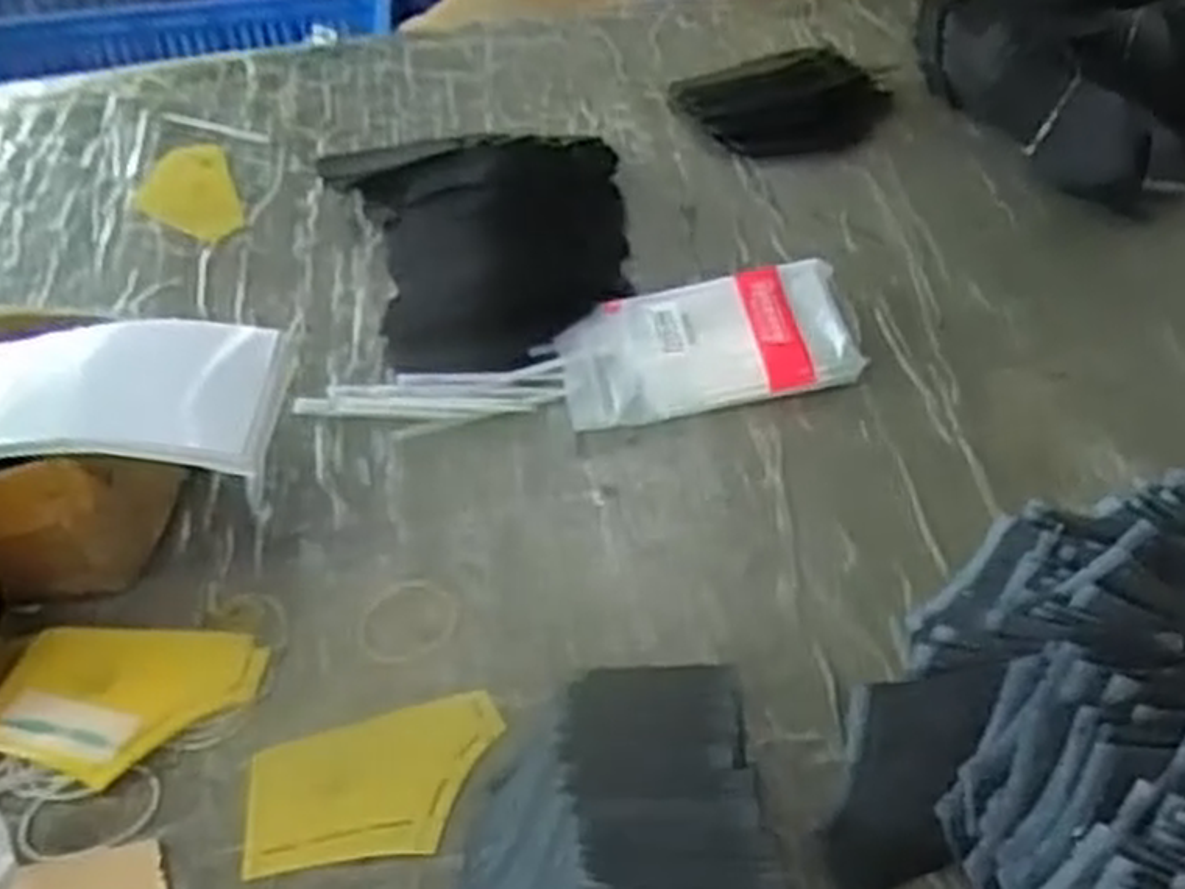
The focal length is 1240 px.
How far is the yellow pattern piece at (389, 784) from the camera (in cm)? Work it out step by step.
Edges: (246, 795), (505, 727)
True size ≈ 11.5 cm
Apparent size = √((505 - 246)² + (795 - 727)²) = 268 px
Depth = focal length × true size / apparent size = 1240 × 11.5 / 268 = 53.2 cm
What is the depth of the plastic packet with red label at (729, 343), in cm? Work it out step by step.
Edges: (563, 379), (847, 321)
True size ≈ 17.3 cm
Apparent size = √((847 - 563)² + (379 - 321)²) = 290 px
Depth = focal length × true size / apparent size = 1240 × 17.3 / 290 = 74.0 cm
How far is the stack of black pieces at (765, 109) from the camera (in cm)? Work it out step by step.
Edges: (676, 109), (886, 70)
True size ≈ 16.9 cm
Apparent size = √((886 - 676)² + (109 - 70)²) = 214 px
Depth = focal length × true size / apparent size = 1240 × 16.9 / 214 = 97.9 cm
